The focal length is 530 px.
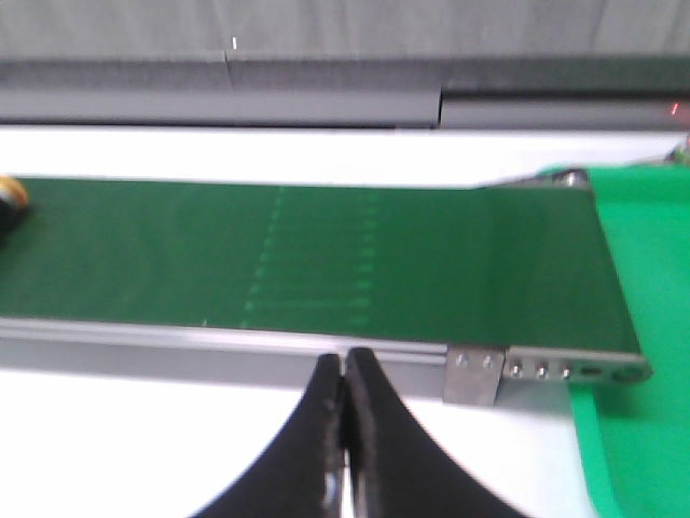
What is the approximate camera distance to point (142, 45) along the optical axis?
1.804ft

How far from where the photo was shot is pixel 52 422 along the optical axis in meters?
0.369

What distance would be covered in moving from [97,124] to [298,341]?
442 mm

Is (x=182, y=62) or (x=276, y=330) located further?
(x=182, y=62)

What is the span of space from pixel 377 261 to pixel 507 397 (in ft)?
0.416

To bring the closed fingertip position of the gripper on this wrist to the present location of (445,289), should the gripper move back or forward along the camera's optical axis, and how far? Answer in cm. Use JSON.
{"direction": "forward", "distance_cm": 22.3}

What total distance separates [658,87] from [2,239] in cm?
57.8

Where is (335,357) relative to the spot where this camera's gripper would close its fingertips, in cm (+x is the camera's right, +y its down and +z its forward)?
(-0.3, -0.9, -0.9)

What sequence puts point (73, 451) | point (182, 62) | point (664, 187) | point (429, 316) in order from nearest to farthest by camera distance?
point (429, 316), point (73, 451), point (664, 187), point (182, 62)

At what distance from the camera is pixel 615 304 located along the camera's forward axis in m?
0.324

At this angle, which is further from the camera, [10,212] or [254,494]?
[10,212]

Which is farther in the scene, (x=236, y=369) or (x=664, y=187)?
(x=664, y=187)

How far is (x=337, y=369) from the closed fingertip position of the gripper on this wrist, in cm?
1.6

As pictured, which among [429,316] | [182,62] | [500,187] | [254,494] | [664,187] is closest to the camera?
[254,494]

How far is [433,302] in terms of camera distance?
1.093 feet

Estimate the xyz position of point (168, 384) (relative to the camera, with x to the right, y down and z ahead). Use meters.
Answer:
(-0.131, 0.099, 0.384)

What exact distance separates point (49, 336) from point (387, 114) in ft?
1.246

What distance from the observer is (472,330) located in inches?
12.46

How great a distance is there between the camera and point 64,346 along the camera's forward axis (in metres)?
0.410

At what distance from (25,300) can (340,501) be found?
0.362 m

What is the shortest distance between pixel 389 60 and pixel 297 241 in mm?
234

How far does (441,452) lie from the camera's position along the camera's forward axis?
0.076m

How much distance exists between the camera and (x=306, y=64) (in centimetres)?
52.2

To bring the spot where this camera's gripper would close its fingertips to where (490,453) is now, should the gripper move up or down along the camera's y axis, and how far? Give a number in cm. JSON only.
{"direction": "down", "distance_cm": 9.8}

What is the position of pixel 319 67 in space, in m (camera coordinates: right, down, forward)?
(-0.029, -0.178, 0.524)

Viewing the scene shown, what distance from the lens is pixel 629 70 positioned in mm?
495

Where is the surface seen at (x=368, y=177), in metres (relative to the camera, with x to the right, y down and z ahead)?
(0.019, -0.070, 0.525)
